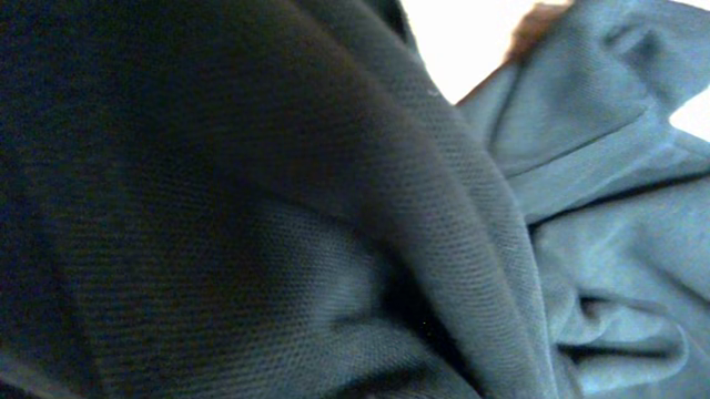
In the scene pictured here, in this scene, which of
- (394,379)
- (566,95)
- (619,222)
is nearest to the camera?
(394,379)

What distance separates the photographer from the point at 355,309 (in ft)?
0.222

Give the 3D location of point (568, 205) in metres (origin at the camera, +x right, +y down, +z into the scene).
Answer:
(0.092, 0.002, 0.156)

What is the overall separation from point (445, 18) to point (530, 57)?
1.34 inches

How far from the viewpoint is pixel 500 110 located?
0.135 m

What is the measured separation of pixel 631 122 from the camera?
0.420ft

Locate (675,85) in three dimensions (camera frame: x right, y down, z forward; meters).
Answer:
(0.115, -0.041, 0.128)

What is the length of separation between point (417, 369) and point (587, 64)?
0.116 m

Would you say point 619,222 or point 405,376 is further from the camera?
point 619,222

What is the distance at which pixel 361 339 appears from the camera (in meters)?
0.065

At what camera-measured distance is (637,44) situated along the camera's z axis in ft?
0.402

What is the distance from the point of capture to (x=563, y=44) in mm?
122

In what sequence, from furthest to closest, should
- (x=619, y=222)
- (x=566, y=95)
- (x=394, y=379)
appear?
(x=619, y=222) > (x=566, y=95) > (x=394, y=379)

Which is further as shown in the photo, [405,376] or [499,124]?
[499,124]

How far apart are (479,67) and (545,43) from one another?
0.075ft

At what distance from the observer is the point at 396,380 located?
62 mm

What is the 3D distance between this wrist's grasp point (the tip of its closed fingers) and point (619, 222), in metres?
0.143

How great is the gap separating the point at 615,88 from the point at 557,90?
0.060ft

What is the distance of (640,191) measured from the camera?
168 mm

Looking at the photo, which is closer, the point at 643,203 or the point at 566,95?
the point at 566,95

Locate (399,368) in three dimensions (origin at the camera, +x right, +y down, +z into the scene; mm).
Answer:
(8, 31, 67)

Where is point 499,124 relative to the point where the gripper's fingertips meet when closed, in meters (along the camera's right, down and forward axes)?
(0.055, -0.062, 0.039)

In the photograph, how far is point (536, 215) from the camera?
15.2 centimetres

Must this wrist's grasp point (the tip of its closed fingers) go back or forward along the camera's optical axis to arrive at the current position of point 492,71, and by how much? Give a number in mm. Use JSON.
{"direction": "forward", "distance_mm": 44}

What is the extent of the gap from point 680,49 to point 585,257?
0.291 ft
